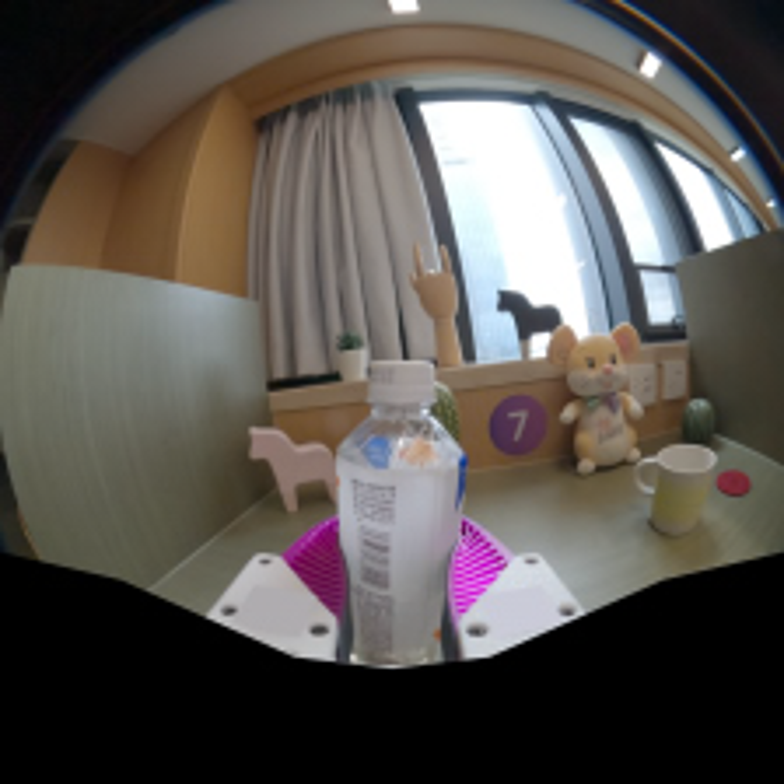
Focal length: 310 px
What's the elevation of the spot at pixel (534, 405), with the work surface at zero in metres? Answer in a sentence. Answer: Its height is 0.114 m.
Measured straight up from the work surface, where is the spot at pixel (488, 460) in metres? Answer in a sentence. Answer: Its height is 0.018 m.
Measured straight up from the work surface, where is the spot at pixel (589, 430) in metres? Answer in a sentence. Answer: It's 0.075 m up.
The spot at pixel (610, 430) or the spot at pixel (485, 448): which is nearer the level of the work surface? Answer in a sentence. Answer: It's the spot at pixel (485, 448).
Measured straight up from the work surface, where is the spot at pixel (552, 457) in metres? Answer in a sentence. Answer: It's 0.000 m up.
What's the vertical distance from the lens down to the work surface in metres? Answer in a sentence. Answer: It's 0.226 m up.
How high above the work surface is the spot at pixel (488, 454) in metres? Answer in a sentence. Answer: Its height is 0.031 m.
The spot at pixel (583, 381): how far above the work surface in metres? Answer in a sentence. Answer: It's 0.159 m up.
